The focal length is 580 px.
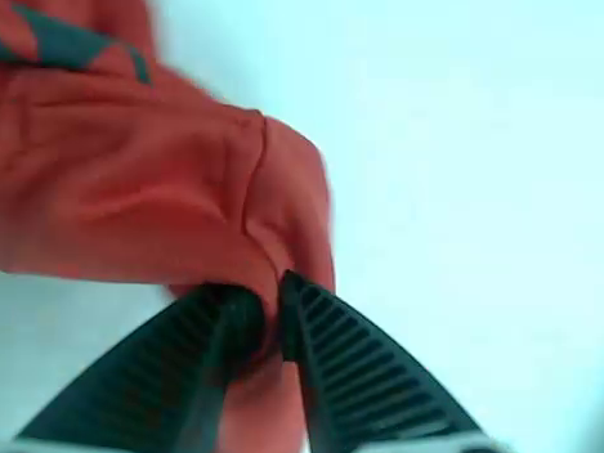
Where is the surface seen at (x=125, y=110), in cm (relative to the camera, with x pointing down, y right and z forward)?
(-2.9, -4.4, 14.3)

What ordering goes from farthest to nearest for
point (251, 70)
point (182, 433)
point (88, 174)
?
point (251, 70)
point (88, 174)
point (182, 433)

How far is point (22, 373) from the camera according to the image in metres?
0.191

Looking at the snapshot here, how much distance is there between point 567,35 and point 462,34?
0.125 feet

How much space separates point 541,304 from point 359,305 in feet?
0.212

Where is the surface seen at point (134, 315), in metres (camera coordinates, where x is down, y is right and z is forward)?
(0.030, -0.055, 0.194)

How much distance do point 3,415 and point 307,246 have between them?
11.8cm

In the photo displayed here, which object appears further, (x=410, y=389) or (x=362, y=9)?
(x=362, y=9)

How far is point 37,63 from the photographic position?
0.469 feet

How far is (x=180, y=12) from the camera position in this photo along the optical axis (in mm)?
194

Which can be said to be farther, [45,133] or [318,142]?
[318,142]

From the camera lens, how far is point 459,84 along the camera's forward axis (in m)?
0.203

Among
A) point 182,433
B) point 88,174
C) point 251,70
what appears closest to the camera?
point 182,433

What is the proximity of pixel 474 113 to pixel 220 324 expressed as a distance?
0.130 metres

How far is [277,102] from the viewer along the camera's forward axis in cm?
19.7

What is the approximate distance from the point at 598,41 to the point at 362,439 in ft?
0.603

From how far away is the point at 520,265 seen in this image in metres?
0.206

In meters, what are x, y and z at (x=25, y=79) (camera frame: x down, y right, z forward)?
(-0.036, -0.068, 0.142)

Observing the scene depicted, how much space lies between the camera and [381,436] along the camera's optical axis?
0.085 m

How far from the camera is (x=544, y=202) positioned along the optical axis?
207 mm

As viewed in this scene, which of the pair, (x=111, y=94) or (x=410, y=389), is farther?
(x=111, y=94)

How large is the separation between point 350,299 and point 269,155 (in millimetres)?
72

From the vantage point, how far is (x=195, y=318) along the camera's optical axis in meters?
0.120
